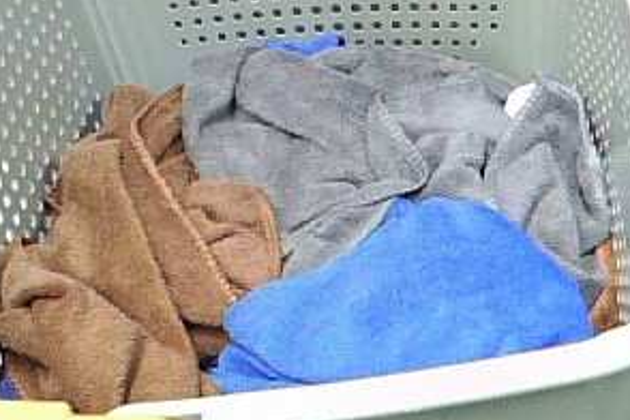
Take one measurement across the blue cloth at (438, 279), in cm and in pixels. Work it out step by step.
Physical span ≈ 13.5 cm
Opposite edges: (228, 315), (558, 260)
Apparent span = sqrt((558 - 228)^2 + (315 - 260)^2) = 335 px
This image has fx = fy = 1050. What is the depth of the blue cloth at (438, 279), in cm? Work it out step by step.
Distance from the camera = focal length * physical span / apparent span = 1050 * 13.5 / 335 = 42.3 cm
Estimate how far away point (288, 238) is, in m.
0.461
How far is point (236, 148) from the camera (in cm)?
47.8
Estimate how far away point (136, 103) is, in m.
0.501
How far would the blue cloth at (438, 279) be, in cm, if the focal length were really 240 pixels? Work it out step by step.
Distance from the camera = focal length * physical span / apparent span = 240 * 13.5 / 335 = 9.7 cm
